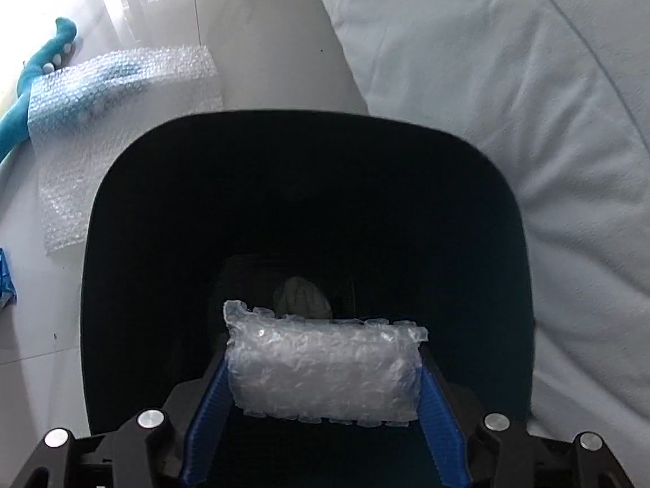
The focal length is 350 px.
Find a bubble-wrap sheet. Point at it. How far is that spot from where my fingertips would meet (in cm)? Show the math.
Where the fingertips would meet: pixel (322, 354), depth ≈ 13.1 cm
Bubble-wrap sheet: pixel (292, 367), depth ≈ 10.3 cm
Forward = object depth − fingertip depth = 10.3 − 13.1 = -2.8 cm
Right of the fingertips ≈ -0.9 cm
Down from the fingertips ≈ -0.3 cm
Straight-line distance = √(forward² + right² + down²) = √((-2.8)² + (-0.9)² + (-0.3)²) = 3.0 cm
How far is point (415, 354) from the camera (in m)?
0.108
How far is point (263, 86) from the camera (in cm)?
45.5
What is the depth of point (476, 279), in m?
0.208
